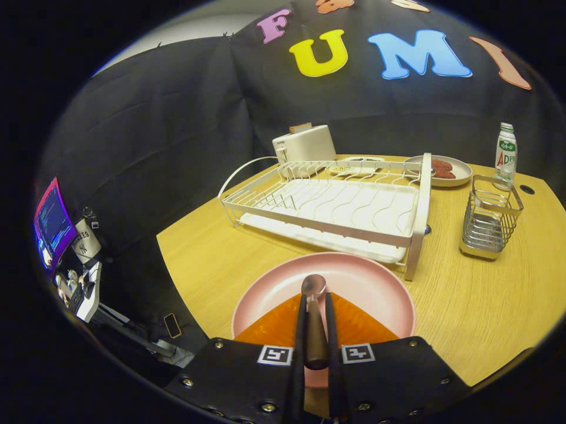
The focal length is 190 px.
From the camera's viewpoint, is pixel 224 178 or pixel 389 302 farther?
pixel 224 178

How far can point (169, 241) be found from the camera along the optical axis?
541 millimetres

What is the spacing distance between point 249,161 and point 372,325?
1.107 metres

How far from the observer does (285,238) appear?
0.364 metres

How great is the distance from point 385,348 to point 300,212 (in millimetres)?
371

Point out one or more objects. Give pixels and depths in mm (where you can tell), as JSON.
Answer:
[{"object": "white wire dish rack", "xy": [340, 203]}, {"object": "pink plate", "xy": [364, 282], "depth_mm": 196}, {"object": "green-labelled bottle", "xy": [505, 154]}, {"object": "metal wire basket", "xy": [488, 219]}, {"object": "wooden table", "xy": [493, 305]}, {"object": "white toaster", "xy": [303, 144], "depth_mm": 553}]

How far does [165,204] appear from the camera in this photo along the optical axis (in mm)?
858

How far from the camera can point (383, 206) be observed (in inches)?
13.18

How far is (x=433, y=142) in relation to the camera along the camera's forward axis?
0.485 meters

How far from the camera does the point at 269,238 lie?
0.380 metres

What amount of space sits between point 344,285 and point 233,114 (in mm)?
1077

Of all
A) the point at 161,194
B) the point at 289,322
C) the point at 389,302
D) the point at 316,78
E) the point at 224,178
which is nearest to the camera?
the point at 289,322

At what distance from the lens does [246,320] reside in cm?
18.6

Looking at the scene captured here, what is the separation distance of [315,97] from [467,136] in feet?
2.142

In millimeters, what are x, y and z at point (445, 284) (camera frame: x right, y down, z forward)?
(185, 98, 149)

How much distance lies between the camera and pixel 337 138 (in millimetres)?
775

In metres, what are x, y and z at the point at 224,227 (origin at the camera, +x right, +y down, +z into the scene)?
(-0.159, 0.044, 0.504)

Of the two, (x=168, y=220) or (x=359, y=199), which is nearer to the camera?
(x=359, y=199)
